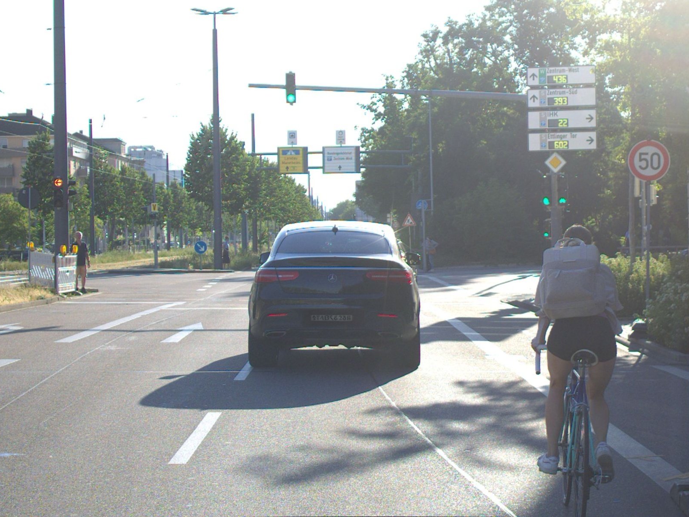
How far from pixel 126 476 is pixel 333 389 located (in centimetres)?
579

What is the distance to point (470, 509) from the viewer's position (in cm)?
835

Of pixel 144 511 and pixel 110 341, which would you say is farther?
pixel 110 341

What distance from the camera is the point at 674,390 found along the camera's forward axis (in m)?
15.1

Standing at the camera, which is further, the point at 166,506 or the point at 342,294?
the point at 342,294

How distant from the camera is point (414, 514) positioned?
8202mm

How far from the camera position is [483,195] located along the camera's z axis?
75.8 meters

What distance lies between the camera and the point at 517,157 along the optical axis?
78.3m

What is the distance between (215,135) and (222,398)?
62972 millimetres

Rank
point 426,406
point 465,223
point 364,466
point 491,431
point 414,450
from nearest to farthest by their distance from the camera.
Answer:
point 364,466, point 414,450, point 491,431, point 426,406, point 465,223

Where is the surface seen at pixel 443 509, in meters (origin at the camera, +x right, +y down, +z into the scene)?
(0.57, 1.42, 8.41)

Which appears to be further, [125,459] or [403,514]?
[125,459]

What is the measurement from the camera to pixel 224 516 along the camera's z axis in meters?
8.16

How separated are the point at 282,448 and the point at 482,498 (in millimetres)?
2396

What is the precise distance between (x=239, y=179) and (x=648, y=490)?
6708cm

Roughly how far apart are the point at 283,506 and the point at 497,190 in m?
67.0

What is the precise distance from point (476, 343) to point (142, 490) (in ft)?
41.6

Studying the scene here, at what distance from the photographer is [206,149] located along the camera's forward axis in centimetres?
7636

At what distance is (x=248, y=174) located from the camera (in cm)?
7576

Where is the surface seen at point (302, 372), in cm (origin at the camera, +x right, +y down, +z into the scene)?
(-47, 130, 1684)

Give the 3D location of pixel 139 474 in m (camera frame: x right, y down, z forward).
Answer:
(-1.34, 1.40, 9.66)

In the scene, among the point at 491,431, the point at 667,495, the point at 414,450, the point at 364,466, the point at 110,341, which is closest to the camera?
the point at 667,495

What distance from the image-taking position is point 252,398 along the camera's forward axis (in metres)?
14.2
